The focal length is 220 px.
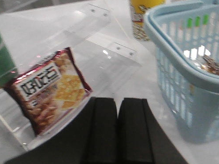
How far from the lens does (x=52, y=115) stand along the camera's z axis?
42.8cm

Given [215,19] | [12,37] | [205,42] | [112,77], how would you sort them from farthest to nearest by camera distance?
[12,37] → [112,77] → [205,42] → [215,19]

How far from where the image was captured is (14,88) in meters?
0.373

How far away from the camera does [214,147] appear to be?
0.393 meters

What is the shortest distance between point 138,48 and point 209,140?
12.74 inches

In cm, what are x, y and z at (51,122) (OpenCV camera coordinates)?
(-11.1, 7.7, 43.0)

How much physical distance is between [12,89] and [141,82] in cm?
28.5

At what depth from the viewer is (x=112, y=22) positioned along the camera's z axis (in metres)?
0.749

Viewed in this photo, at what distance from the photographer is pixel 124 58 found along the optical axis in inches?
23.60

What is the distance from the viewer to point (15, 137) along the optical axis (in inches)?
17.46

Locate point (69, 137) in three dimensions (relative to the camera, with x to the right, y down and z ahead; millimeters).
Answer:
(-14, 20, 80)

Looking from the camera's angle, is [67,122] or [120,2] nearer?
[67,122]

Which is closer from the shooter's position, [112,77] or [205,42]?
[205,42]

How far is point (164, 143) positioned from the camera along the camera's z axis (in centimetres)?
8.1

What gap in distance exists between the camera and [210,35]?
476mm

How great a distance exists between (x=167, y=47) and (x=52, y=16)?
619mm

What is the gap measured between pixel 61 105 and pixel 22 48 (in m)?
0.335
